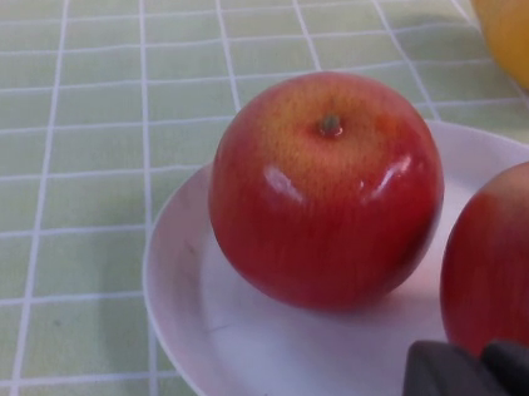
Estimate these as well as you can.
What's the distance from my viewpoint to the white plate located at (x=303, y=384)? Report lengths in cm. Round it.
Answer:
The depth is 26 cm.
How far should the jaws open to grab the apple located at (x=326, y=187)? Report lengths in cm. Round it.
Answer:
Roughly 8 cm.
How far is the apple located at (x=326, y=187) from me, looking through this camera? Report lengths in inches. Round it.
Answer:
Roughly 9 in from the viewpoint.
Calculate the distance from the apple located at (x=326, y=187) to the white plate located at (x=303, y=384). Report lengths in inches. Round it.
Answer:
~3 in
